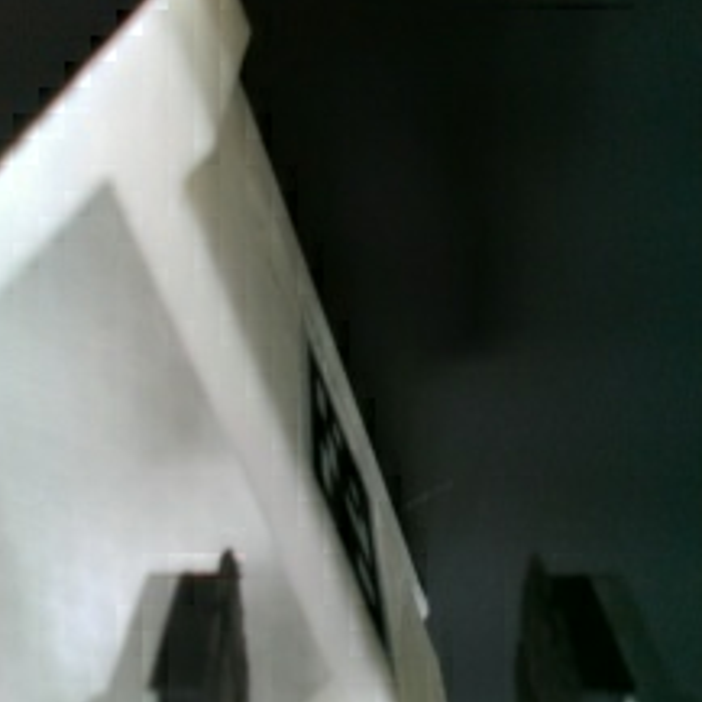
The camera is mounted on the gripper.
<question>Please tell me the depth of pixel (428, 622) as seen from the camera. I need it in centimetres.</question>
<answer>~11.6cm</answer>
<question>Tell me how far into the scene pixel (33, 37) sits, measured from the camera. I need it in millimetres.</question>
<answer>~78mm</answer>
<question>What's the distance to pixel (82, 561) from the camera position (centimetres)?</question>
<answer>~9.9cm</answer>
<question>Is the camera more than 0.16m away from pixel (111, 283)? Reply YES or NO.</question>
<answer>NO</answer>
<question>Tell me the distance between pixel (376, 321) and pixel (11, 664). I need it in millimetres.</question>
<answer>~83mm</answer>
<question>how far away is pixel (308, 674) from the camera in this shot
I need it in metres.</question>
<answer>~0.113m</answer>
